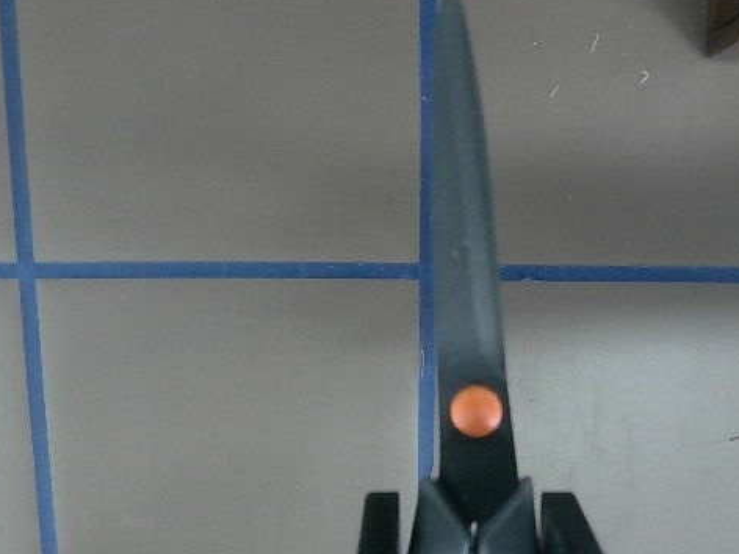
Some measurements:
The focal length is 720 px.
**Question:** Give me the width of the blade, please.
**Answer:** 1.2 centimeters.

**Question:** How big is the blade along its longest side?
**Answer:** 10.2 centimeters.

**Question:** How far does the blade lie from the point of view of this shot?
**Answer:** 13.8 centimeters.

